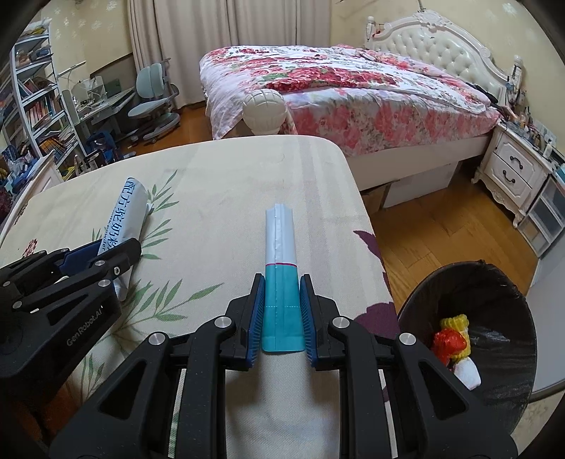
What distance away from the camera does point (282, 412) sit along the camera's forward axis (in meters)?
0.08

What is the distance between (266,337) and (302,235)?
7.5 centimetres

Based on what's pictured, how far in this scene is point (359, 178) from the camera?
717 millimetres

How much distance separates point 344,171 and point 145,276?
19.8 cm

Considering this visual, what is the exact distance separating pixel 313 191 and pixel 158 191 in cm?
15.2

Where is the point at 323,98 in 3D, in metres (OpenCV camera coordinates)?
(0.098, -0.315, 0.457)

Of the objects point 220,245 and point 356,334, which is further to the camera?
point 220,245

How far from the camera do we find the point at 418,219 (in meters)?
0.99

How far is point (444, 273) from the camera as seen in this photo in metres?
0.19

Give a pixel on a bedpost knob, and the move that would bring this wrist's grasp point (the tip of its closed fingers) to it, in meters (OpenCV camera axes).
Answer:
(265, 111), offset (-0.037, -0.267, 0.259)

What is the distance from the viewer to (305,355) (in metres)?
0.10

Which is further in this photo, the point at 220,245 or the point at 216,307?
the point at 220,245

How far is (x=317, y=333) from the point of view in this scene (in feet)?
0.25

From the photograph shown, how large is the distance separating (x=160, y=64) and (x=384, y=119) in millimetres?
2208

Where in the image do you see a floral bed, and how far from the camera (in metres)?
(353, 92), 0.482 metres

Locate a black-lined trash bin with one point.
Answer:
(494, 282)

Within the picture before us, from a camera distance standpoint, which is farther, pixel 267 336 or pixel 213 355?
pixel 267 336

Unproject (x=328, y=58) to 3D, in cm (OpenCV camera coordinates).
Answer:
(24.5, -92.2, 90.1)

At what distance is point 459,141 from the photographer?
795 millimetres

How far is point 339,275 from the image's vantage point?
13.3 centimetres

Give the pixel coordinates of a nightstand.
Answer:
[512,170]
